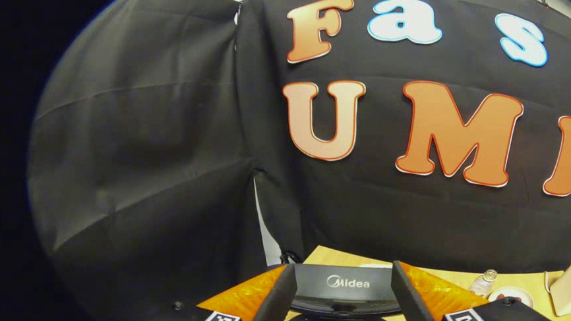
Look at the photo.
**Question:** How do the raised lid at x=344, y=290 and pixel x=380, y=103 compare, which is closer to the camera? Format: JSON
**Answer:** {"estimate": "raised lid at x=344, y=290"}

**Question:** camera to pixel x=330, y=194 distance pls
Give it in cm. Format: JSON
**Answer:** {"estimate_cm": 78.2}

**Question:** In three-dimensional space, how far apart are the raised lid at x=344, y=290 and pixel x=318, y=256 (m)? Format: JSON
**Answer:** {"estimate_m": 0.655}

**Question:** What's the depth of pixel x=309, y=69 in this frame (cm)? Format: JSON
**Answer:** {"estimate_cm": 69.2}

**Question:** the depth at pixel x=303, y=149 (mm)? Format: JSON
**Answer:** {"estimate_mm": 810}

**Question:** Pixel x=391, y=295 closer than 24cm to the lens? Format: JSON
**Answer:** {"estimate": true}

